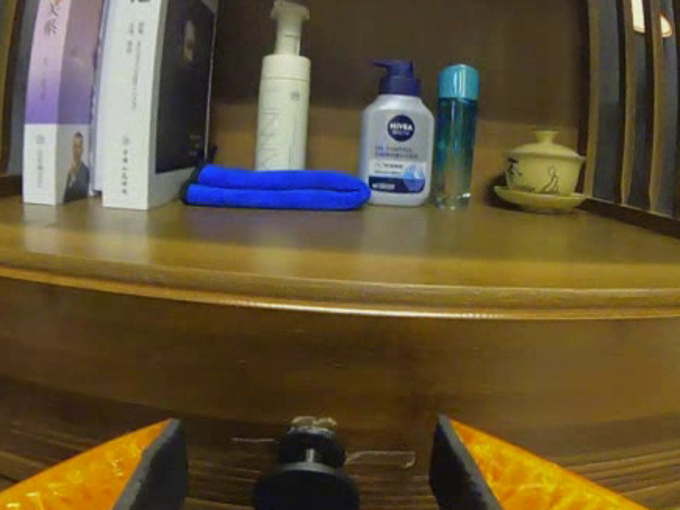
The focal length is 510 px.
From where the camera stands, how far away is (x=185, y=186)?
14.45 inches

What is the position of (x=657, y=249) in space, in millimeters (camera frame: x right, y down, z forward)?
(207, -1, 289)

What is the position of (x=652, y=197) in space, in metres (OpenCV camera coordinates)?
(0.267, -0.052, 0.376)

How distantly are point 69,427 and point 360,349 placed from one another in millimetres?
139

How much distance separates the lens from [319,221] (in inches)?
13.12

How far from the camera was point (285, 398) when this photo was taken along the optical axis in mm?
190

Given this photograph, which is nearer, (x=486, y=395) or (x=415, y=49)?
(x=486, y=395)

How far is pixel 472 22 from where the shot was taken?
492 millimetres

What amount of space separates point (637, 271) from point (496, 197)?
11.57 inches

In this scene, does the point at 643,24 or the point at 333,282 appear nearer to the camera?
the point at 333,282

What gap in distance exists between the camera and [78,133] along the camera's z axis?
339 millimetres

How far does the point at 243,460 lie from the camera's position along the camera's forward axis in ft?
0.645

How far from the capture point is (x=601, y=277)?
0.715 ft

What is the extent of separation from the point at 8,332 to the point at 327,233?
179mm

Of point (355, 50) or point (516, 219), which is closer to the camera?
point (516, 219)

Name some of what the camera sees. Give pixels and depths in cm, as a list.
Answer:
- countertop (311, 257): 23.5 cm
- white pump bottle (282, 91): 41.2 cm
- saucer (541, 202): 42.9 cm
- folded blue cloth (277, 182): 36.8 cm
- blue-capped pump bottle (397, 138): 40.8 cm

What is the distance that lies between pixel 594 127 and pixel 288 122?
0.325 metres

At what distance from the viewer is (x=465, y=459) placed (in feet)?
0.400
